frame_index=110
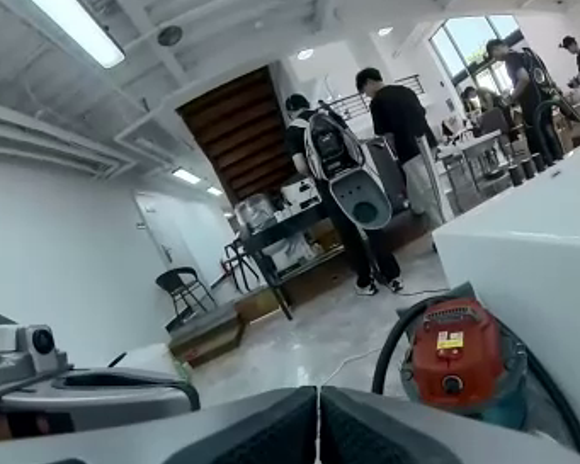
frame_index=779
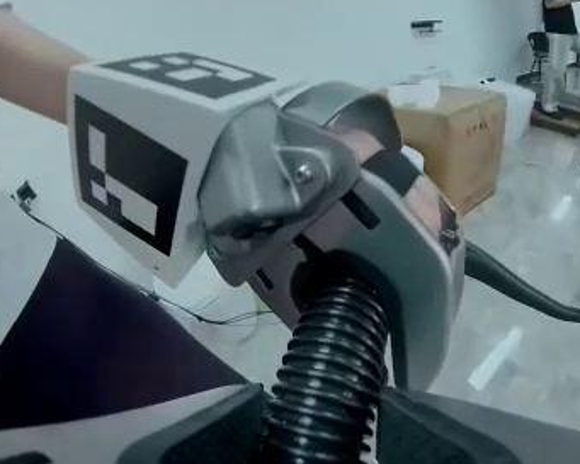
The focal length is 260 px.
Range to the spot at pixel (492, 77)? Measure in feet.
7.0 ft
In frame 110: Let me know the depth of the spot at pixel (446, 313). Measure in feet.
1.8 ft
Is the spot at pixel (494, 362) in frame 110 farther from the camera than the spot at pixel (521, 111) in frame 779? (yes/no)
no
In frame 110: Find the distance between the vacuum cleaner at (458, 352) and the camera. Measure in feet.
1.5 ft
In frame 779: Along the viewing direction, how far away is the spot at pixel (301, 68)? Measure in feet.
4.9 ft
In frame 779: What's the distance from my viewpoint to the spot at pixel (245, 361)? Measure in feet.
3.6 ft
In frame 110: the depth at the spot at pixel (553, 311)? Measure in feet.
1.4 ft
